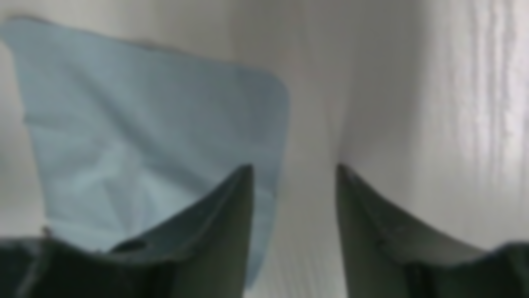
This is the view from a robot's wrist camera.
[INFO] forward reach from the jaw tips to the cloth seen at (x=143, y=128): 3 centimetres
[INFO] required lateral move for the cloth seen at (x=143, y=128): left
